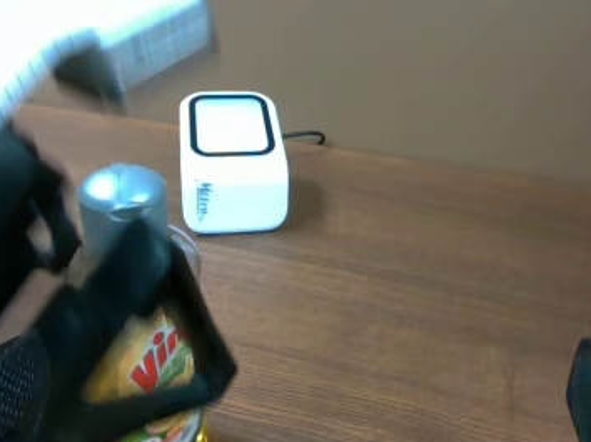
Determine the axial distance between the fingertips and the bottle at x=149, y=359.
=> approximately 8.2 centimetres
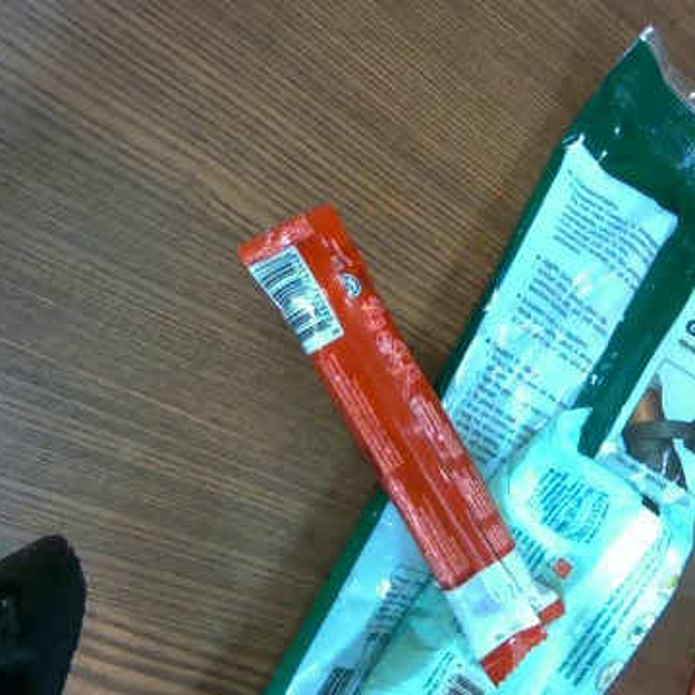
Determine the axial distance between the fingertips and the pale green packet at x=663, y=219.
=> approximately 16.0 centimetres
